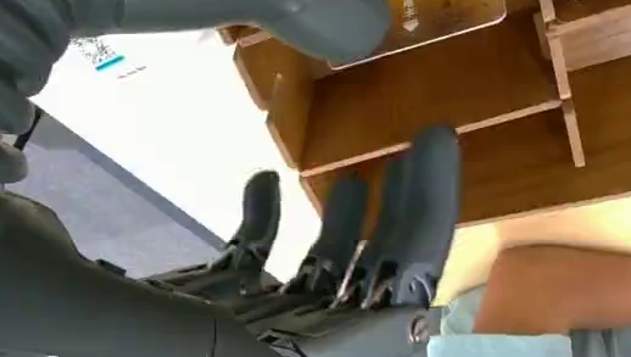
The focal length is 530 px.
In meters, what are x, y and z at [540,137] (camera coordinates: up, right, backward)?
(0.017, 0.089, -0.200)

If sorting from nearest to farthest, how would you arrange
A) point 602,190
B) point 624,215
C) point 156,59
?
point 602,190
point 156,59
point 624,215

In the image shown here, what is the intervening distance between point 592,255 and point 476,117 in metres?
0.350

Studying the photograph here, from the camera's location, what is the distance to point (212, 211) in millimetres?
454

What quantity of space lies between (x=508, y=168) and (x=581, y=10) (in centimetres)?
6.4

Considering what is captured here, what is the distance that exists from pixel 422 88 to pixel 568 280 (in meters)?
0.327

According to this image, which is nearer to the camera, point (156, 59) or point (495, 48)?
point (495, 48)

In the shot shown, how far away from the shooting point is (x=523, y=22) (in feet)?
0.665

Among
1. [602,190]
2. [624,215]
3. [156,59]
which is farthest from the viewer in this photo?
[624,215]

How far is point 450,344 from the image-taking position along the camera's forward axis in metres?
0.395

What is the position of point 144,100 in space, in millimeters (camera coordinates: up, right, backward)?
(46, -100, -329)

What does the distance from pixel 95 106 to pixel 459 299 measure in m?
0.408

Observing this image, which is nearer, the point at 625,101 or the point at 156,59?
the point at 625,101

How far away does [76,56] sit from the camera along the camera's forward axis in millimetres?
296

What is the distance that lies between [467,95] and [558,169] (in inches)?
1.73

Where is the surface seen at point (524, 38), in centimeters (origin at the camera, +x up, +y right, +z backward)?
(5.4, 8.0, -19.6)

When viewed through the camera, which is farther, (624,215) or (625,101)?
(624,215)

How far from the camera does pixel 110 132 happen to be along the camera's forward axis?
0.361 meters

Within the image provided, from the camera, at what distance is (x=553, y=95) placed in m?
0.171

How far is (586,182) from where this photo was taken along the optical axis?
0.585 feet

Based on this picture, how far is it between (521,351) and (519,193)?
258mm

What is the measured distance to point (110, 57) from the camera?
0.294 meters

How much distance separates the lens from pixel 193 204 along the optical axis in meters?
0.446
